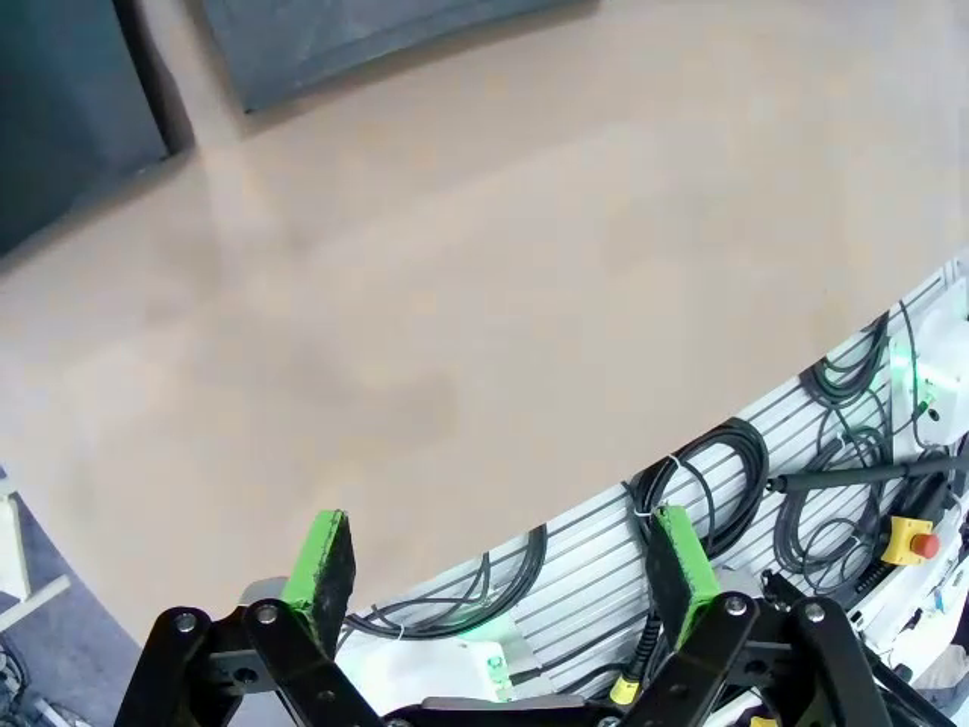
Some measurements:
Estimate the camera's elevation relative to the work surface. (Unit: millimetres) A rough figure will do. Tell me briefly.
The camera is 303mm above the work surface.
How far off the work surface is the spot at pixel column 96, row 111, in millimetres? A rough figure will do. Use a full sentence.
Measured up from the work surface, the spot at pixel column 96, row 111 is at 70mm.
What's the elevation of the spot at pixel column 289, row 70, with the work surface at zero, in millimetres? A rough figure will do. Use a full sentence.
Relative to the work surface, the height of the spot at pixel column 289, row 70 is 62mm.
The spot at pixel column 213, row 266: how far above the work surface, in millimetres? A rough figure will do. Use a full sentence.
The spot at pixel column 213, row 266 is 0mm above the work surface.
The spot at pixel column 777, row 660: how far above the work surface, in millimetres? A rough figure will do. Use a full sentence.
Relative to the work surface, the height of the spot at pixel column 777, row 660 is 251mm.
